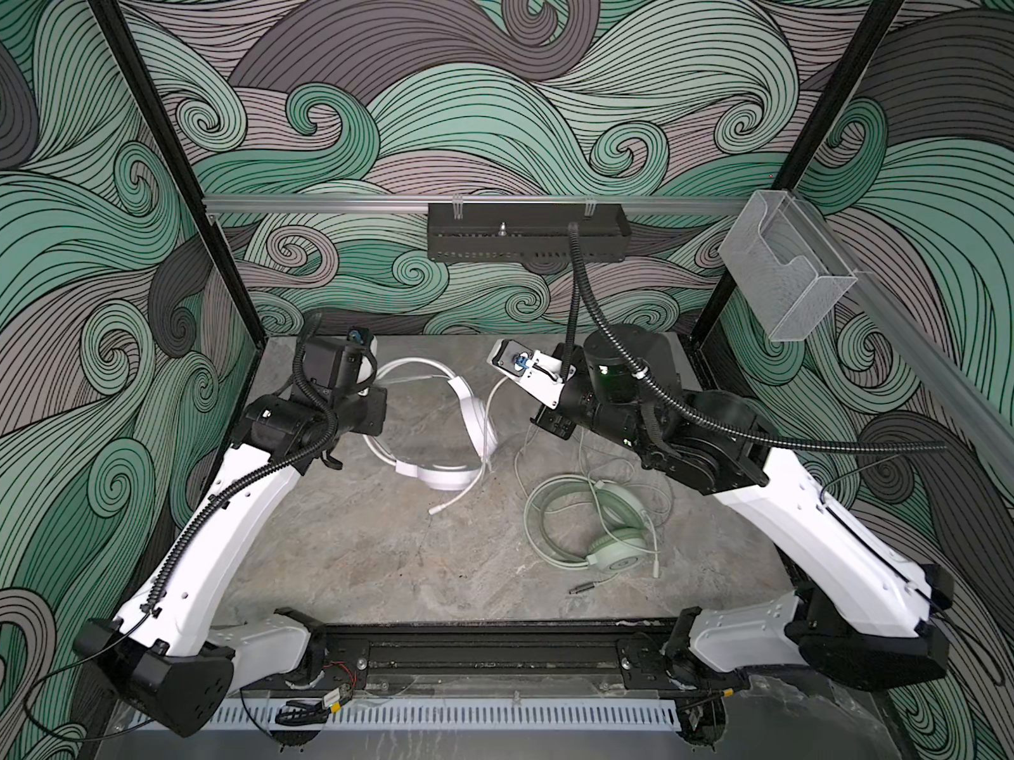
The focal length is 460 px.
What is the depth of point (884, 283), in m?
0.743
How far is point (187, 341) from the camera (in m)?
0.963
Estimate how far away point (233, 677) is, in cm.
45.1
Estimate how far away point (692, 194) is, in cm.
99.0
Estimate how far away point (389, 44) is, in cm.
78.4
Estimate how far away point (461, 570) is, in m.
0.851
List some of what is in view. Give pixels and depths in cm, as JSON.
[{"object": "green headphone cable", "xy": [532, 505], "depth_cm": 93.1}, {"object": "green over-ear headphones", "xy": [620, 547], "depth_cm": 78.6}, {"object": "aluminium rail", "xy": [959, 373], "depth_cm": 62.4}, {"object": "black perforated metal tray", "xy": [535, 232], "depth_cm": 98.0}]
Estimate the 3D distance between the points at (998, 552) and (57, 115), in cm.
139.0
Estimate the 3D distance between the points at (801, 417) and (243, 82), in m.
1.237
